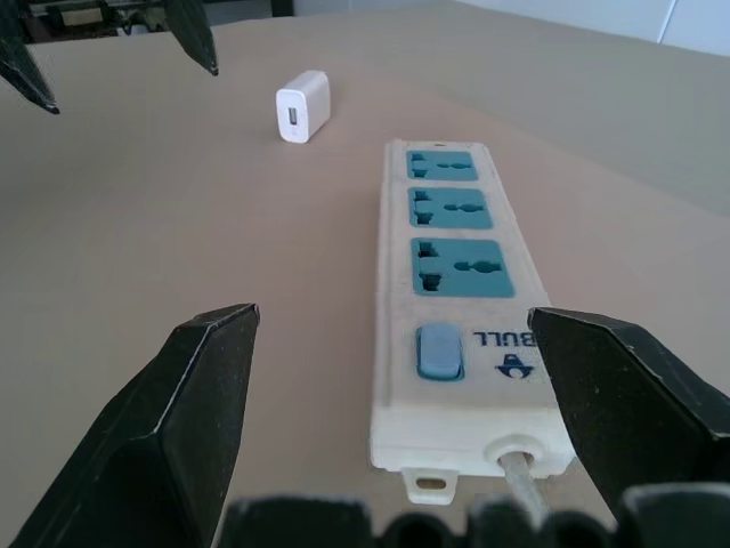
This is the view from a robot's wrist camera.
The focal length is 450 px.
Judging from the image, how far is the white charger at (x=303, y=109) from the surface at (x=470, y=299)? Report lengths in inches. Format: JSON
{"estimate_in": 9.4}
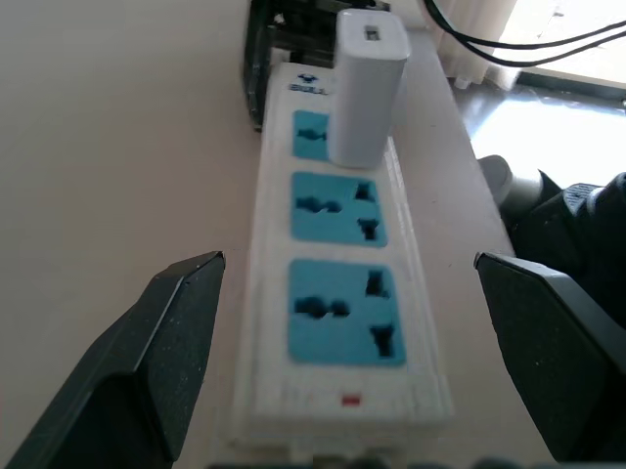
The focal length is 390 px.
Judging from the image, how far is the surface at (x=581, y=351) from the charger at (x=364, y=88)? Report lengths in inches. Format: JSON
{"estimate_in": 4.1}
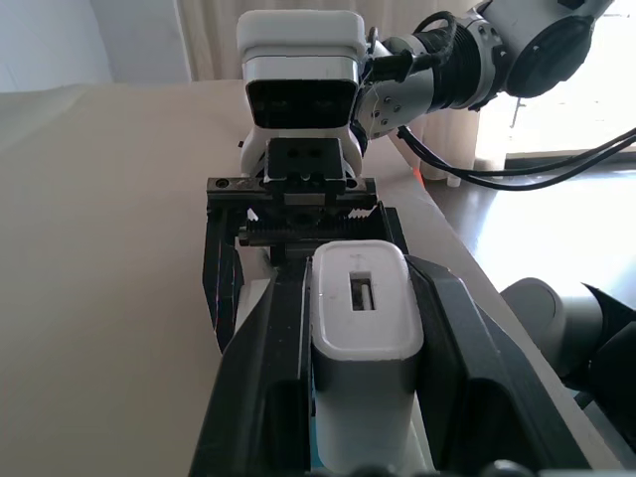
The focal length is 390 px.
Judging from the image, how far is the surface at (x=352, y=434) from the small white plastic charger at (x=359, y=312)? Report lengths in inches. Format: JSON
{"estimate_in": 1.2}
